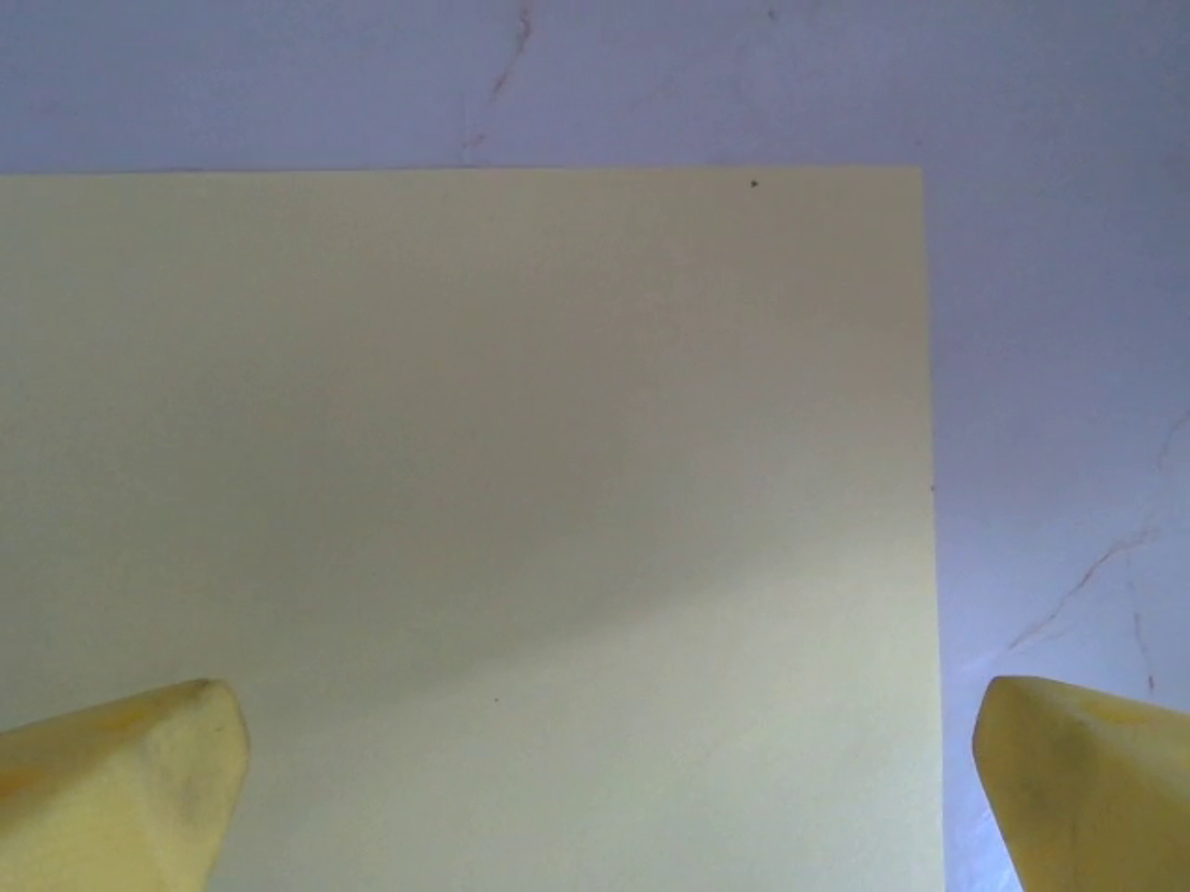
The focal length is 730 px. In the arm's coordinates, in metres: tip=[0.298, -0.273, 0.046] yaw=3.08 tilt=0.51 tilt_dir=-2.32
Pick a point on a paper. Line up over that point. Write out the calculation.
Paper: pixel (523, 478)
Going straight down, the gripper lands at: (549, 645)
Error right in the image ≈ -0.004 m
Error up in the image ≈ 0.028 m
Image right, in the arm's axes = (cos(yaw), sin(yaw)) = (cos(3.08), sin(3.08)) = (-0.998, 0.062)
Image up, in the arm's axes = (-sin(yaw), cos(yaw)) = (-0.062, -0.998)
Move = error right · image right + error up · image up = -0.004 · (-0.998, 0.062) + 0.028 · (-0.062, -0.998) = (0.002, -0.028) m
Goal = tip + move = (0.298, -0.273) + (0.002, -0.028) = (0.300, -0.301) m
Distance to move = √(0.002² + (-0.028)²) = 0.028 m
Lined up before moving (within 0.02 m)? 0.028 ≥ 0.02, so no
